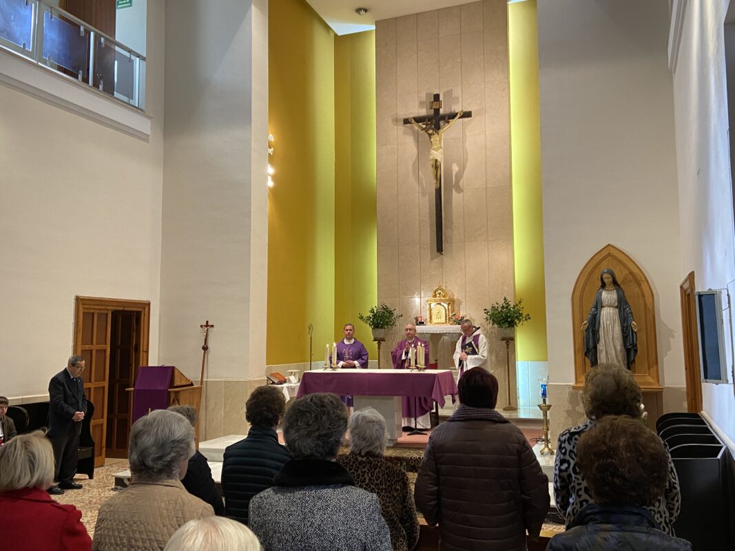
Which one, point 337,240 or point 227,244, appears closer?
point 227,244

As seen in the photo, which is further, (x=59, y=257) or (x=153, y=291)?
(x=153, y=291)

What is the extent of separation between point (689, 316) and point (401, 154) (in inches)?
267

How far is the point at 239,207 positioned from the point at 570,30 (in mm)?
5436

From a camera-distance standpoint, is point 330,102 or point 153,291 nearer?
point 153,291

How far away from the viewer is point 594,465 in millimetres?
1801

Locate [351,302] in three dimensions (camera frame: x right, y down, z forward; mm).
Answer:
(-323, 541, 13078)

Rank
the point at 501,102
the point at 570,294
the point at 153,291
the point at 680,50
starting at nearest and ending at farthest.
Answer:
the point at 680,50, the point at 570,294, the point at 153,291, the point at 501,102

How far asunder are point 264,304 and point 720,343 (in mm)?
6923

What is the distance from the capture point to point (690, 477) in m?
4.33

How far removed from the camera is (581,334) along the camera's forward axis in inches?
329

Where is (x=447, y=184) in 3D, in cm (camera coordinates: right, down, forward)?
(152, -174, 1222)

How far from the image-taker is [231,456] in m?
3.07

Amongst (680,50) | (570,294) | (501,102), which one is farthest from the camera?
(501,102)

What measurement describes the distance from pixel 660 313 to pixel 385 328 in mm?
5058

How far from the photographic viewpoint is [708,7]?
4711 mm

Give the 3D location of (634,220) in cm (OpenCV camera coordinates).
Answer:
(348, -72, 836)

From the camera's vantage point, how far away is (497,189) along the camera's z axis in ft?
38.7

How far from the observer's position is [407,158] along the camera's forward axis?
12.6m

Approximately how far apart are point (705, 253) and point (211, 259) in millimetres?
6981

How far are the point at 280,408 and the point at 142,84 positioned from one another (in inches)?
333

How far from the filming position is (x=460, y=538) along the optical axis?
2.88 m

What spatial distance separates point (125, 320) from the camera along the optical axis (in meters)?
9.91
